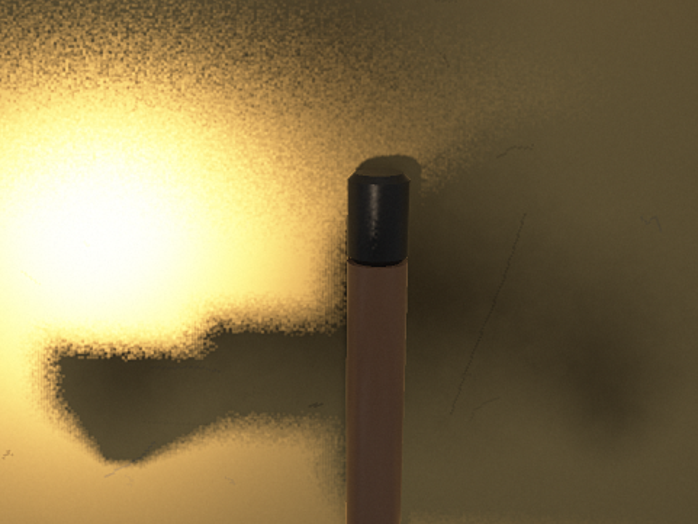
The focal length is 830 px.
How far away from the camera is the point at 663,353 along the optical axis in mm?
133

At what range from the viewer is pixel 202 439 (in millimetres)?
136

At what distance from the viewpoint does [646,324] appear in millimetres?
132

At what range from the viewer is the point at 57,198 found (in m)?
0.12

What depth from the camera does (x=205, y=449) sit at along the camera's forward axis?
136 millimetres

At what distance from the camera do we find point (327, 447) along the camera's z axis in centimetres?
13.6

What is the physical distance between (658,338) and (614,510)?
31mm

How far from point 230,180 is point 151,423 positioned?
4.2 centimetres

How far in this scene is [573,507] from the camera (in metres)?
0.14

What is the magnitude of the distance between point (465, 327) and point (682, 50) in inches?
1.99

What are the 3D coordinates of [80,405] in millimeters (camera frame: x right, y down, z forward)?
(-44, 23, 134)

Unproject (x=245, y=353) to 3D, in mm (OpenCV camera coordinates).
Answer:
(-16, 15, 132)

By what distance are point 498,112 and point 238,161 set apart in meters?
0.04

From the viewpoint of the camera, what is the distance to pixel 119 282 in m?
0.13
